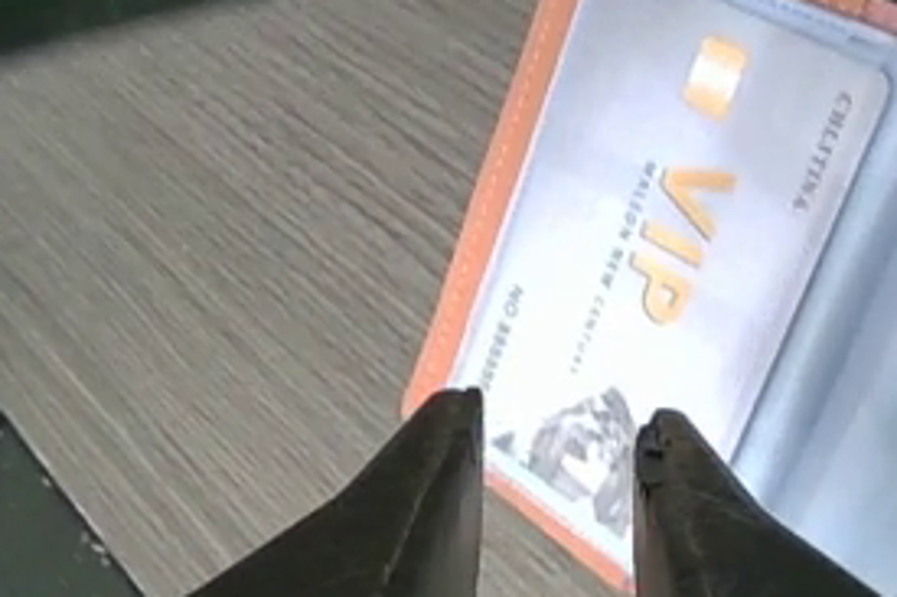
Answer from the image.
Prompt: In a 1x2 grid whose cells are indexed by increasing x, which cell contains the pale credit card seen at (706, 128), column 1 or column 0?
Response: column 1

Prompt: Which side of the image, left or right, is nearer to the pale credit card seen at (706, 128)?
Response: right

